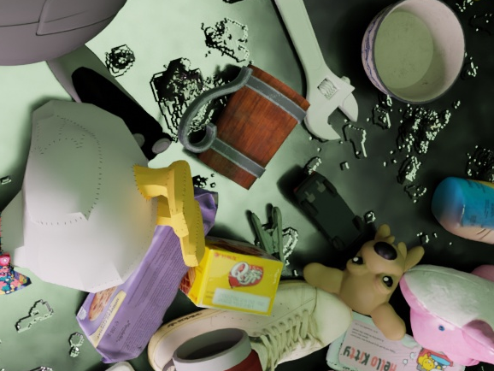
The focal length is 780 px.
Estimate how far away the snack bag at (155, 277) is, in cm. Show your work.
Endpoints: (83, 333), (218, 199)
Actual size ≈ 19.7 cm
Apparent size = sqrt((218 - 83)^2 + (333 - 199)^2) = 190 px
Distance = focal length * actual size / apparent size = 780 * 19.7 / 190 = 80.9 cm
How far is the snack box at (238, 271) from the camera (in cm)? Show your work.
Endpoints: (188, 269), (278, 286)
Actual size ≈ 9.7 cm
Apparent size = sqrt((278 - 188)^2 + (286 - 269)^2) = 92 px
Distance = focal length * actual size / apparent size = 780 * 9.7 / 92 = 82.2 cm
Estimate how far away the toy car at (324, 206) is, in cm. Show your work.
Endpoints: (303, 178), (356, 242)
Actual size ≈ 9.5 cm
Apparent size = sqrt((356 - 303)^2 + (242 - 178)^2) = 83 px
Distance = focal length * actual size / apparent size = 780 * 9.5 / 83 = 89.3 cm
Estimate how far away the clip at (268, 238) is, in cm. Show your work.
Endpoints: (267, 204), (282, 264)
Actual size ≈ 7.1 cm
Apparent size = sqrt((282 - 267)^2 + (264 - 204)^2) = 62 px
Distance = focal length * actual size / apparent size = 780 * 7.1 / 62 = 89.3 cm
